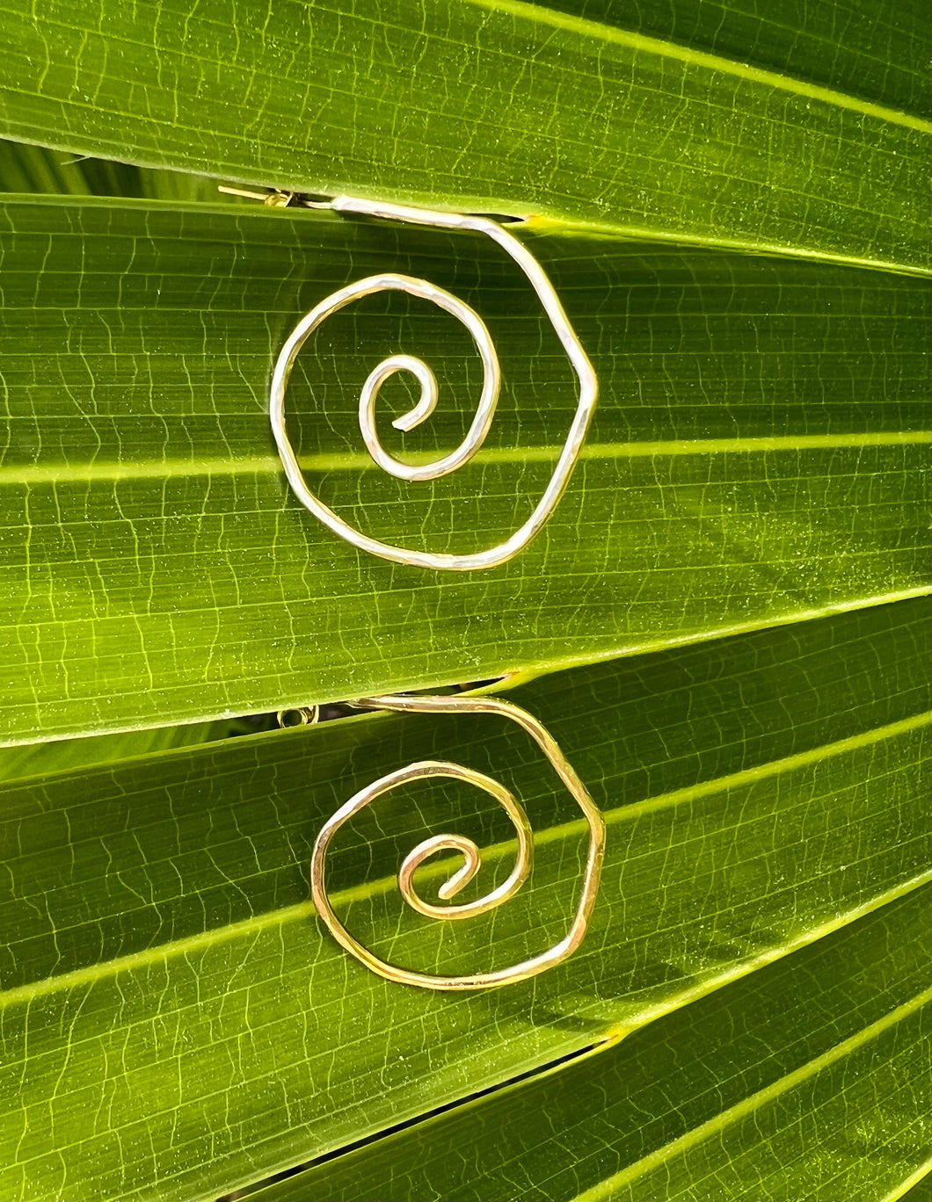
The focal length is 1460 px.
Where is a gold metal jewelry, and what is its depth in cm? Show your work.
Pixel: (428, 382)
Opposite edges: (374, 202), (486, 567)
Size in the image = sqrt((486 - 374)^2 + (567 - 202)^2) = 382 px
True size: about 4.7 cm
Distance = focal length * true size / size in the image = 1460 * 4.7 / 382 = 18.0 cm
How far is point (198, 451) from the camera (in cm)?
17.6
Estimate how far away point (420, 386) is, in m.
0.185
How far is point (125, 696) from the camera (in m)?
0.171
